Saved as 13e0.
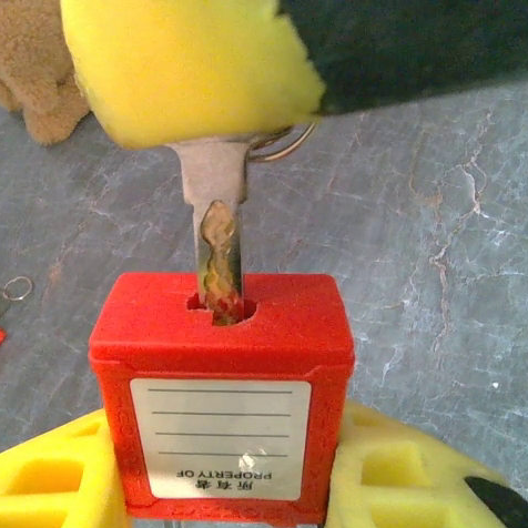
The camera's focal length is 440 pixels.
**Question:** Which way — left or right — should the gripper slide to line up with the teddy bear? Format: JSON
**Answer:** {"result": "left"}

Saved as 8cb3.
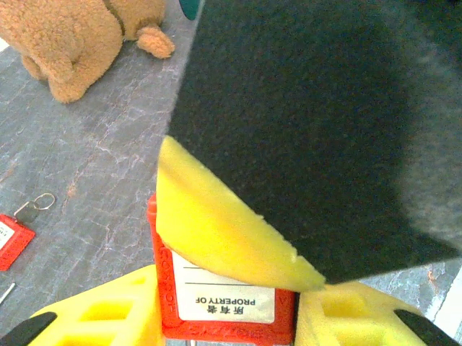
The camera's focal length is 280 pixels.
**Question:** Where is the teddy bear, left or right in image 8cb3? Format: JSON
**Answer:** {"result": "left"}

